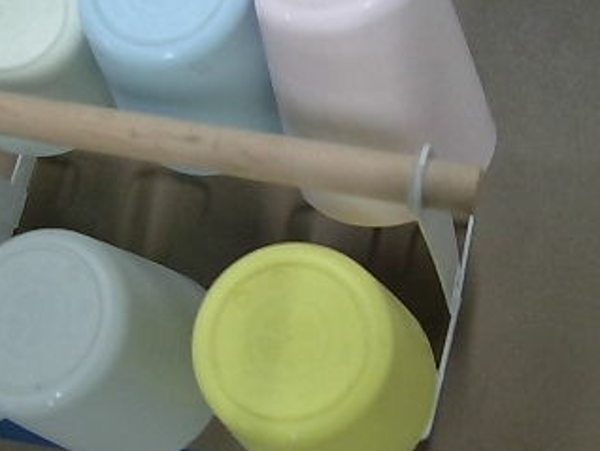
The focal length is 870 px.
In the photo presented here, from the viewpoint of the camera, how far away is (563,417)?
0.368 metres

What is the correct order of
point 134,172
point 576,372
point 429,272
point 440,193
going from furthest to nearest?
point 134,172, point 429,272, point 576,372, point 440,193

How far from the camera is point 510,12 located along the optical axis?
0.421 metres

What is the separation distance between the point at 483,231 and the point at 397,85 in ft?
0.480

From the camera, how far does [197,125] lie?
0.800 ft

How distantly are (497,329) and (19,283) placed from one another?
21.3 centimetres

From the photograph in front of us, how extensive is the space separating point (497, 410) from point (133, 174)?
0.207m

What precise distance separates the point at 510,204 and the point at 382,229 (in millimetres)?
59

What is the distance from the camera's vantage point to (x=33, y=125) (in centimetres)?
25.4

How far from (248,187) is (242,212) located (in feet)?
0.041

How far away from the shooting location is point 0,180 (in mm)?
409

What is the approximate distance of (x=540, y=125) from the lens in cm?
40.4

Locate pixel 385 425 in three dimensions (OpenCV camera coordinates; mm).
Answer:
(25, 57, 250)

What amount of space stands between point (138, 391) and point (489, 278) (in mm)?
184

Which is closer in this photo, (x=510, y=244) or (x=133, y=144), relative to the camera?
(x=133, y=144)

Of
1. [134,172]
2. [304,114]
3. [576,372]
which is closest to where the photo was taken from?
[304,114]

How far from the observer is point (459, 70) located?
0.925 feet

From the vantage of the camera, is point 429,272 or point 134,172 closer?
point 429,272

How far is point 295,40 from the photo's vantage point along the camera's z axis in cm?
25.9

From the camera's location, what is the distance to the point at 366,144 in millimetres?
280

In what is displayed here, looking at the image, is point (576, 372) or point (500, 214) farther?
point (500, 214)

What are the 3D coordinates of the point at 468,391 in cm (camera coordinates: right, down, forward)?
(7.3, 7.2, 37.8)

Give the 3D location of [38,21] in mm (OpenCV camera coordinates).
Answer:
(-87, -68, 291)
